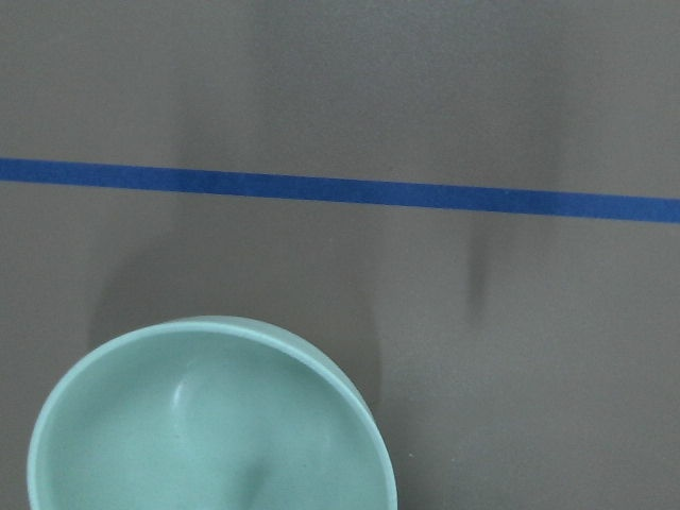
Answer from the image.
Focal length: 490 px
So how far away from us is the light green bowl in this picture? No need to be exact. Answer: ~22 cm.
